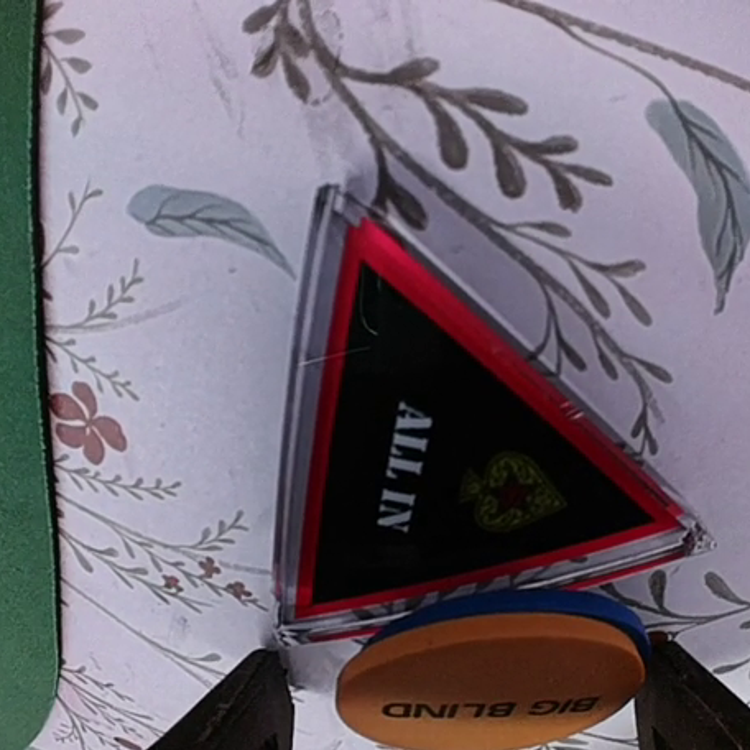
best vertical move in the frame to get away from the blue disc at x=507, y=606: down
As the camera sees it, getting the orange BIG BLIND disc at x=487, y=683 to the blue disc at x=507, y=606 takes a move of 3 mm right, 13 mm up and 1 mm back.
